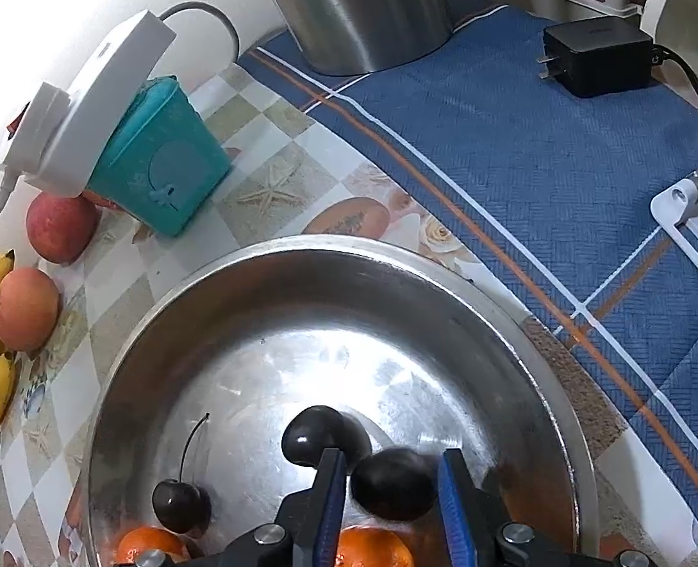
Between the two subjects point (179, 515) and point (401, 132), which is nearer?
point (179, 515)

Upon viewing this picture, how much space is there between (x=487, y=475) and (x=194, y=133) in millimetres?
244

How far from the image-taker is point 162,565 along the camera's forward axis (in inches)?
2.26

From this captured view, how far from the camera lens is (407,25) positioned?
241 mm

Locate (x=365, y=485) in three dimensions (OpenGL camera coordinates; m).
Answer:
(0.004, -0.062, -0.110)

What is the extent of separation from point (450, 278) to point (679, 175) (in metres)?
0.157

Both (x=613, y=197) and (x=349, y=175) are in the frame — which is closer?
(x=613, y=197)

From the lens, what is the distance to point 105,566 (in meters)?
0.134

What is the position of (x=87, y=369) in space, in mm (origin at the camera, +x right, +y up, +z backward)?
(-189, -50, -232)

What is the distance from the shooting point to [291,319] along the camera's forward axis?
0.180 m

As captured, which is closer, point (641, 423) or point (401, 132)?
point (641, 423)

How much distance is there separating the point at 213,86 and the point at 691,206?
1.307ft

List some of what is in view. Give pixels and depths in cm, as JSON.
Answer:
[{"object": "steel bowl", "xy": [147, 336], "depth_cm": 17.7}, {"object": "black charger", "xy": [596, 57], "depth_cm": 17.1}, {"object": "blue cloth", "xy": [551, 176], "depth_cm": 17.7}]

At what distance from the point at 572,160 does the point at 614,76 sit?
8.3 centimetres

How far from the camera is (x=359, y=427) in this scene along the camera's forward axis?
0.150 metres

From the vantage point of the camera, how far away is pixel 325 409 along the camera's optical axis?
14.6 cm

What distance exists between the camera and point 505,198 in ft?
0.586

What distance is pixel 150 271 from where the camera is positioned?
24.7 centimetres
